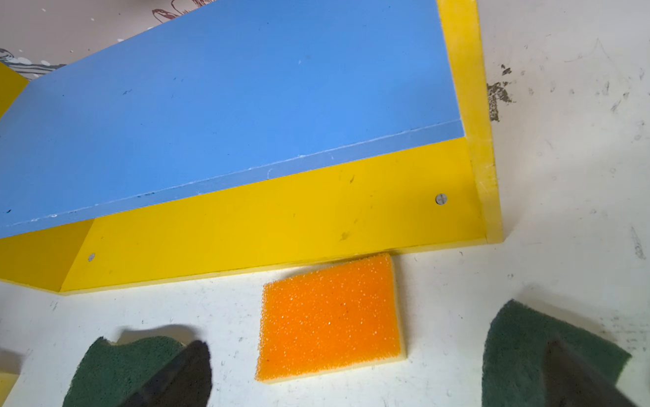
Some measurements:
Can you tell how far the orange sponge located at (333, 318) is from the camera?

26.4 cm

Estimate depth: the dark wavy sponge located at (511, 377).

19.0 cm

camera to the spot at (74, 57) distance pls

66.7 cm

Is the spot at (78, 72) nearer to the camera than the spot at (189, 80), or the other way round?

the spot at (189, 80)

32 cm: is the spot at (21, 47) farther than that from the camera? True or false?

true

